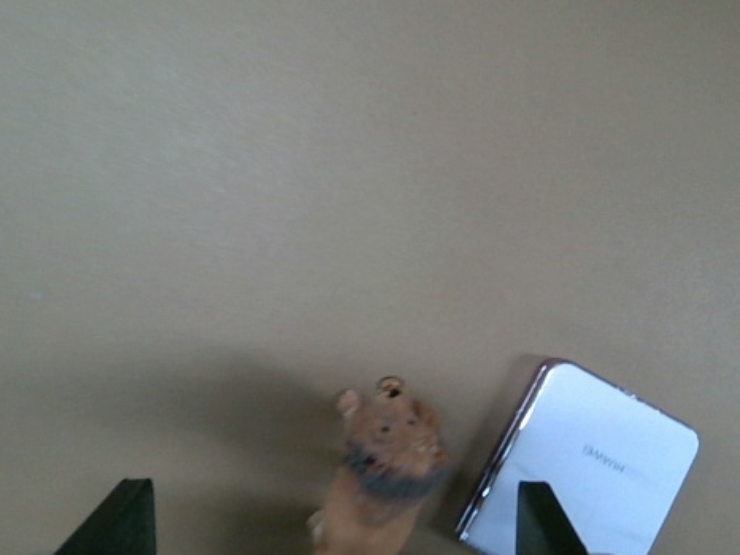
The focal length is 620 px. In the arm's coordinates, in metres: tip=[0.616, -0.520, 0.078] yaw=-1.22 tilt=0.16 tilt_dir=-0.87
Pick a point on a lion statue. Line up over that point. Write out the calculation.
Lion statue: pixel (375, 508)
Going straight down, the gripper lands at: (320, 408)
Offset right in the picture ~ 0.014 m
Offset up in the picture ~ -0.017 m
Picture right, in the arm's axes = (cos(yaw), sin(yaw)) = (cos(-1.22), sin(-1.22)) = (0.344, -0.939)
Picture up, in the arm's axes = (-sin(yaw), cos(yaw)) = (0.939, 0.344)
Move = offset right * picture right + offset up * picture up = 0.014 * (0.344, -0.939) + (-0.017) * (0.939, 0.344) = (-0.011, -0.019) m
New position = tip + move = (0.616, -0.520) + (-0.011, -0.019) = (0.605, -0.539) m
Distance to move = sqrt((-0.011)**2 + (-0.019)**2) = 0.022 m
Lined up already (within 0.02 m)? 0.022 >= 0.02, so no
